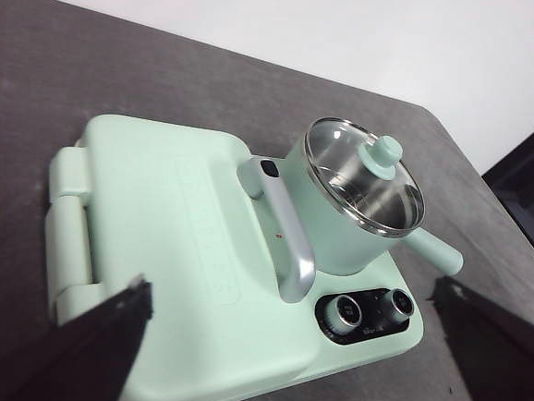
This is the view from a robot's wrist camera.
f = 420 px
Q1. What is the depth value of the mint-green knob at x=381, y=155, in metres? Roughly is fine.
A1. 0.42 m.

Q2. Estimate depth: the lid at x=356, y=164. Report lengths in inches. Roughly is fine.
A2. 17 in.

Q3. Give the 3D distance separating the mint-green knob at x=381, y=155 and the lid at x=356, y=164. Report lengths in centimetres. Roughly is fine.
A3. 3 cm.

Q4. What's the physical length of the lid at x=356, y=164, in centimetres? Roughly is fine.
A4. 15 cm.

